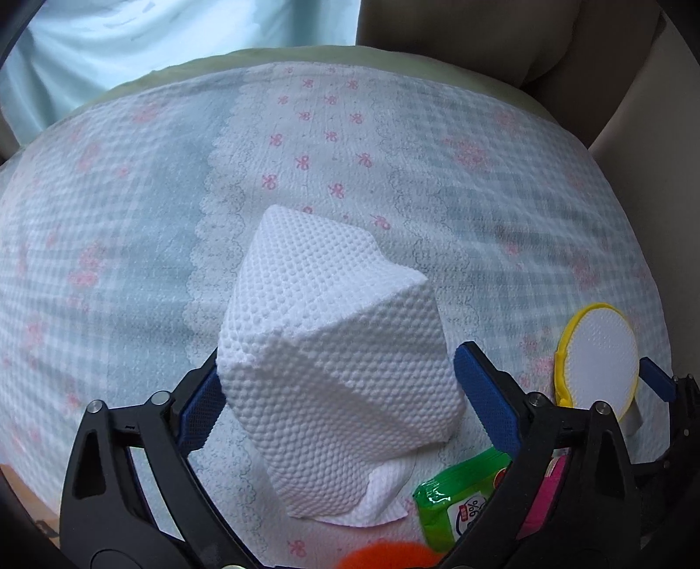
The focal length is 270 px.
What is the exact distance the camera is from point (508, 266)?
175 millimetres

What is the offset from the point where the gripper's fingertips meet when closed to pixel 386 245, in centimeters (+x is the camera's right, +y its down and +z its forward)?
(2.3, -5.0, 3.9)

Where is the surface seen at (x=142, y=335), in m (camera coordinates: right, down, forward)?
(-0.133, 0.042, 0.131)

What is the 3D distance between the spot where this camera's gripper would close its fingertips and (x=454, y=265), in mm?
88

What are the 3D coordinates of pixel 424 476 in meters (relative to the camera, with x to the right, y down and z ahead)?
(0.043, 0.120, 0.117)

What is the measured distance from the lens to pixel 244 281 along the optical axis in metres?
0.10

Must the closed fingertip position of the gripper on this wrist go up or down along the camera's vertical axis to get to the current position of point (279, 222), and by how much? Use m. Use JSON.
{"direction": "up", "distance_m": 0.057}

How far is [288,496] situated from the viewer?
9.0 cm

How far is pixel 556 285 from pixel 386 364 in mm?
176

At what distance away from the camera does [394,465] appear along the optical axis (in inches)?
4.66

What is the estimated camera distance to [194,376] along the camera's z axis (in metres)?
0.08

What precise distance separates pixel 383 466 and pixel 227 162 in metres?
0.24

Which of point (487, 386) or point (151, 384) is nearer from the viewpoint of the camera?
point (487, 386)

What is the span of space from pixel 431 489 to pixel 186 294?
0.616 feet

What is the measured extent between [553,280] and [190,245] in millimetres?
276

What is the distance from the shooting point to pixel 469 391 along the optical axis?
0.09m

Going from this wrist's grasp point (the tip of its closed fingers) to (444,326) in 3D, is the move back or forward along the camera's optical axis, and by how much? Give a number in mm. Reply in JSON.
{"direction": "forward", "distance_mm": 24}

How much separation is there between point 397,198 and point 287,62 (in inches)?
9.40

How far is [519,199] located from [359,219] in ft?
0.50

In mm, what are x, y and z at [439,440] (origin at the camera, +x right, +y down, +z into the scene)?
(45, 87, 111)

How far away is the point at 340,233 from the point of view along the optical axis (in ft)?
0.40

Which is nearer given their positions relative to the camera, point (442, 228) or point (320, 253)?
point (320, 253)

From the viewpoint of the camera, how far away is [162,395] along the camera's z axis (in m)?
0.06

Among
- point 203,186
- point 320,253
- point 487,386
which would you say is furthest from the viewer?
point 203,186

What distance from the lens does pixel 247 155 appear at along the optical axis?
193 mm

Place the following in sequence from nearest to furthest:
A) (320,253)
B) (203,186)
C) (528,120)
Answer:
(320,253) < (203,186) < (528,120)

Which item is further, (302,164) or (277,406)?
(302,164)
